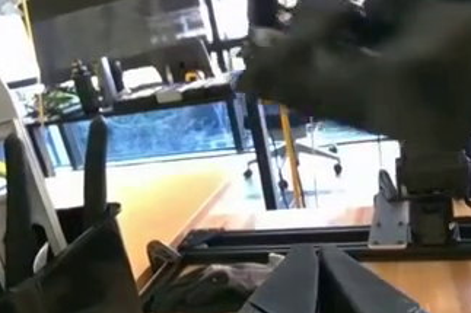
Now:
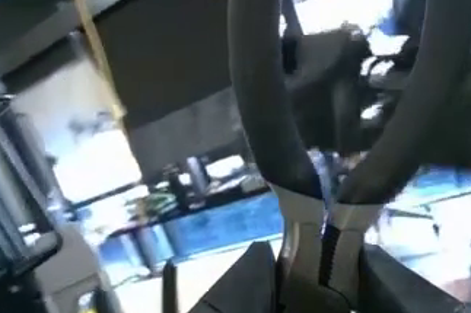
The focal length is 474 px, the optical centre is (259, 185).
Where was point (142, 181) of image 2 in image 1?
[40, 80]
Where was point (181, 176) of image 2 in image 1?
[91, 78]
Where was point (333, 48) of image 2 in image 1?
moved
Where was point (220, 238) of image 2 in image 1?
[124, 150]
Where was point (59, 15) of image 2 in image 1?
out of view
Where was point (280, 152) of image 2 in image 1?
moved
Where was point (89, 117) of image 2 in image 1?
out of view
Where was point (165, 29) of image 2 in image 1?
out of view
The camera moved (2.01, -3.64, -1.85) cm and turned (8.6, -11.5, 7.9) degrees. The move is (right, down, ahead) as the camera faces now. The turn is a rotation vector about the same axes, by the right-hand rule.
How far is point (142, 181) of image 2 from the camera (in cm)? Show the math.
In image 1: (40, 80)
Lens distortion: small
Corrected for the turn = (40, 80) rotated by (-8.6, 11.5, -7.9) degrees = (143, 179)
Parallax in y = 179 - 181 = -2 px, too small to triangulate
Depth ≈ 376.4 cm
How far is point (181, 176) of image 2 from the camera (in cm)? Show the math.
In image 1: (91, 78)
Lens distortion: small
Corrected for the turn = (91, 78) rotated by (-8.6, 11.5, -7.9) degrees = (187, 170)
Parallax in x = 187 - 181 = 6 px, too small to triangulate
Depth ≈ 238.9 cm
